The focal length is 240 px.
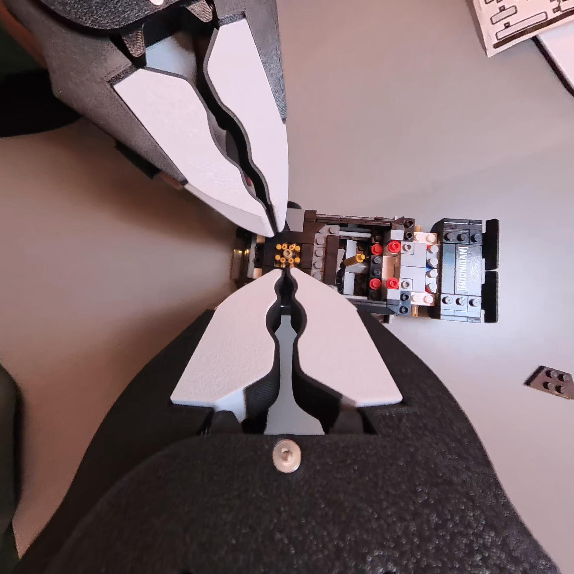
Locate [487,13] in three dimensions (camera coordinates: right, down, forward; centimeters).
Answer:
(15.5, -21.2, 18.6)

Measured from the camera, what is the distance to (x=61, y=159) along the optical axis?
204mm

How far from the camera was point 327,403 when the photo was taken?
68 millimetres

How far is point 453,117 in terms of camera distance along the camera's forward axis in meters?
0.186

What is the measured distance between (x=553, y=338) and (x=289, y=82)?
0.276 metres

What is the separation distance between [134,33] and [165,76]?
15 millimetres

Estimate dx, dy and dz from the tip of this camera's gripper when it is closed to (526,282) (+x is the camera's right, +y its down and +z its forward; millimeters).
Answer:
(172, 5, 28)

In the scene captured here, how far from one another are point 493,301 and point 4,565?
387 mm

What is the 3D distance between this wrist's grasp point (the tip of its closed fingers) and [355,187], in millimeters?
97

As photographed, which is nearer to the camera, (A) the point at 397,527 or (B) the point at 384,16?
(A) the point at 397,527

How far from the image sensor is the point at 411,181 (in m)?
0.184

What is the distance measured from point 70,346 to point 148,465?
0.657 ft

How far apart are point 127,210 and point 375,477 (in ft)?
0.762

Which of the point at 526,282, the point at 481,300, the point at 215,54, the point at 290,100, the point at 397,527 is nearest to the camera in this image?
the point at 397,527

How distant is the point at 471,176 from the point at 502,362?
0.137 meters

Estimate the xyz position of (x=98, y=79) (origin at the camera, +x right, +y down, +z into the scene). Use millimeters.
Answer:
(-70, -77, 90)

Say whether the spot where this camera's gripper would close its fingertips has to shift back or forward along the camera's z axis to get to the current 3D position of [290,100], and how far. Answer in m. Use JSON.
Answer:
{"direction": "forward", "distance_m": 0.052}

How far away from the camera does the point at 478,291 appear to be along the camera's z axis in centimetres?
14.6

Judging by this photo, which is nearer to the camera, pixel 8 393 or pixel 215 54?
pixel 215 54

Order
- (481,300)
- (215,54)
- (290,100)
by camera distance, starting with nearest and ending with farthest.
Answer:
(215,54), (481,300), (290,100)

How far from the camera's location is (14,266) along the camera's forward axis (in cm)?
19.8

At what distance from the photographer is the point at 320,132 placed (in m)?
0.192

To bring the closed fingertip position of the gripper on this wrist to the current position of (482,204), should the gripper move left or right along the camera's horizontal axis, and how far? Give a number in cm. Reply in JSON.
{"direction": "right", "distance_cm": 14.6}

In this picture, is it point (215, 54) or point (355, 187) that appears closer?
point (215, 54)

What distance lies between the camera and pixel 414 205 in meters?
0.182

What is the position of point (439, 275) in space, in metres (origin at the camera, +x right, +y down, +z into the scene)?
(0.096, -0.007, 0.152)

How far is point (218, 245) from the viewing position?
0.621 ft
